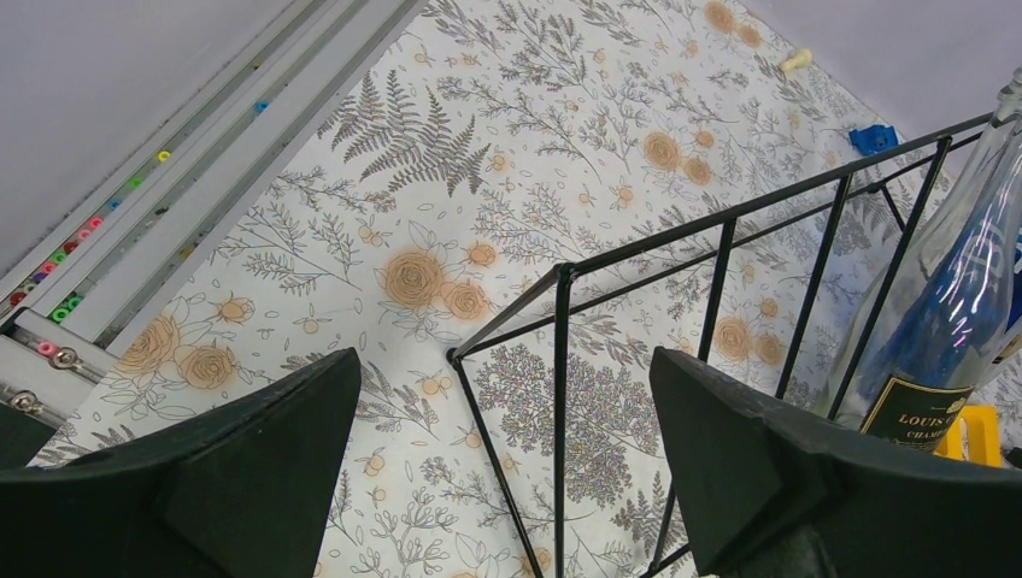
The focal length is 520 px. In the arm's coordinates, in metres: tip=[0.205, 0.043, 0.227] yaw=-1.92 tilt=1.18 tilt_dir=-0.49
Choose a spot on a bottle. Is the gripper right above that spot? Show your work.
Bottle: pixel (934, 343)
Going straight down, the gripper lands at: (405, 407)
Offset right in the image ≈ 0.320 m
Offset up in the image ≈ 0.038 m
Image right, in the arm's axes = (cos(yaw), sin(yaw)) = (cos(-1.92), sin(-1.92)) = (-0.342, -0.940)
Image up, in the arm's axes = (-sin(yaw), cos(yaw)) = (0.940, -0.342)
Move = offset right × image right + offset up × image up = 0.320 × (-0.342, -0.940) + 0.038 × (0.940, -0.342) = (-0.074, -0.314) m
Goal = tip + move = (0.205, 0.043) + (-0.074, -0.314) = (0.131, -0.271) m
Length of the move = √((-0.074)² + (-0.314)²) = 0.323 m
Lined up (within 0.02 m)? 0.323 ≥ 0.02, so no
